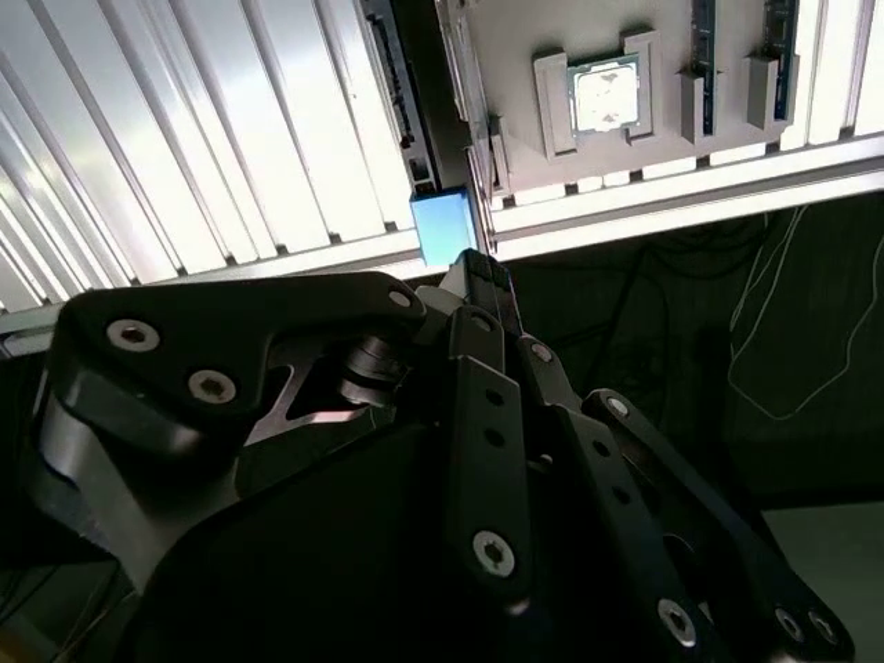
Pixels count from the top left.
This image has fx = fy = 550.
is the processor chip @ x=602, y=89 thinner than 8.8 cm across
Yep.
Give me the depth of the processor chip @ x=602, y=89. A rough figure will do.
12 in.
